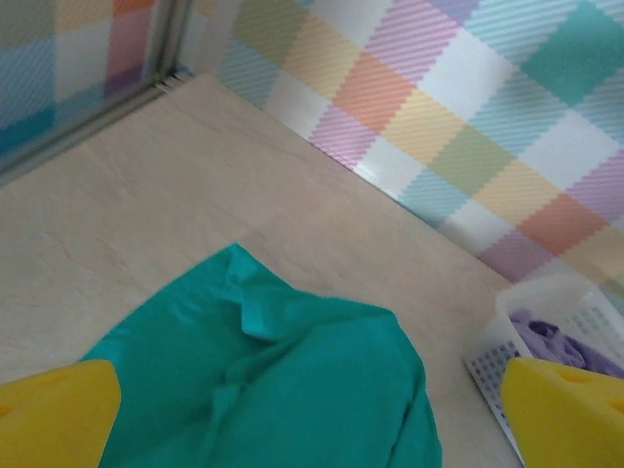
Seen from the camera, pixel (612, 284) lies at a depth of sixty-one centimetres.
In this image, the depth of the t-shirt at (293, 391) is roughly thirty centimetres.
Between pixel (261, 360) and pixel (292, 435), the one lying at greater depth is pixel (261, 360).
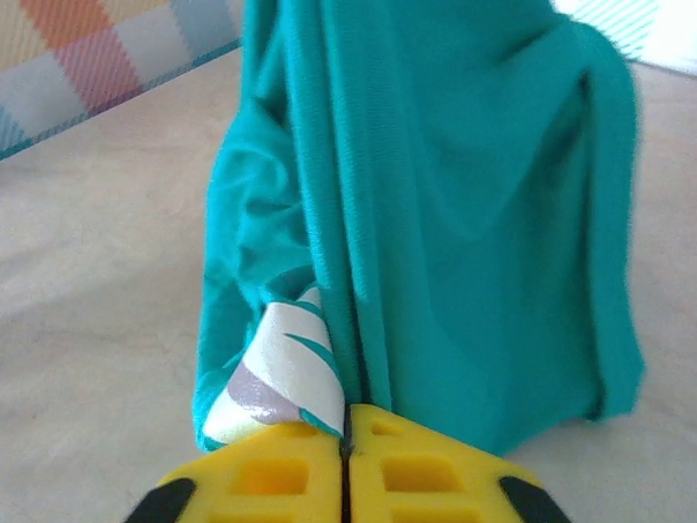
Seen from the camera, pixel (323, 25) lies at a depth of eight centimetres.
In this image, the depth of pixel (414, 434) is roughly eight centimetres.
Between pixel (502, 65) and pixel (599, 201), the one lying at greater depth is pixel (599, 201).
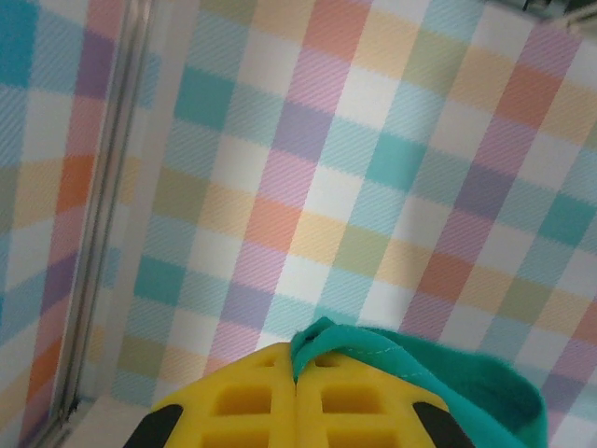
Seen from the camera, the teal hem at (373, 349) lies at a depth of eight centimetres.
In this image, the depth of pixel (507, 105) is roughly sixty-two centimetres.
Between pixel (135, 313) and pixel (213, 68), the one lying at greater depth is pixel (135, 313).
